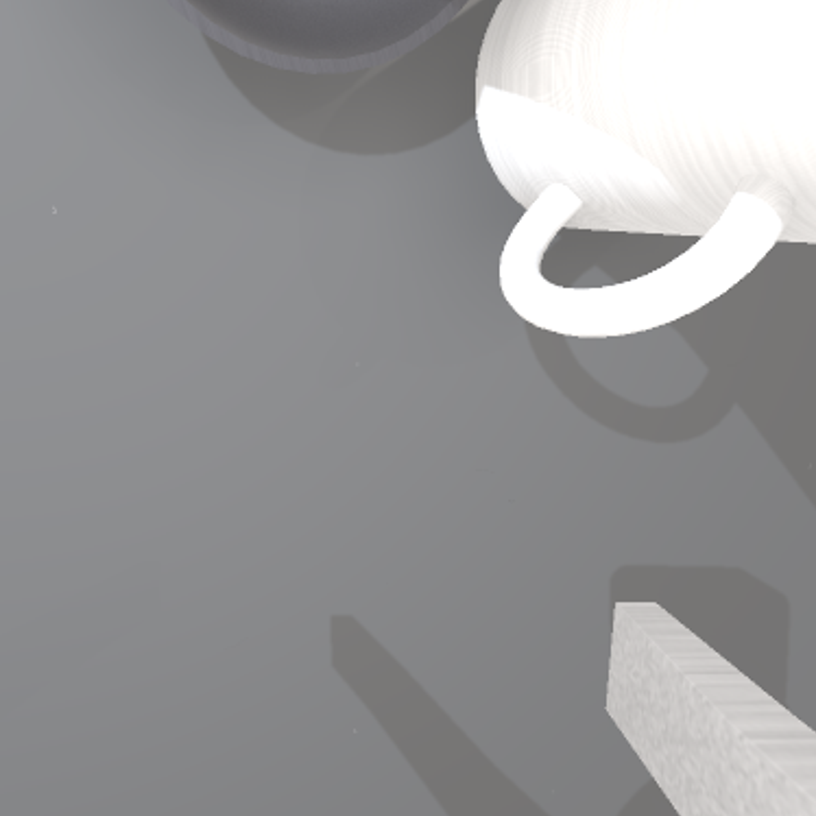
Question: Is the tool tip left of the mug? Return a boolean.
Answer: True

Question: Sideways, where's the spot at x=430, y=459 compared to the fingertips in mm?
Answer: Right: 42 mm.

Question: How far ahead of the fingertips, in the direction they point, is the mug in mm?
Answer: 38 mm.

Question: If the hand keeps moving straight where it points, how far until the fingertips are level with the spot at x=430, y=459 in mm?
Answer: 133 mm.

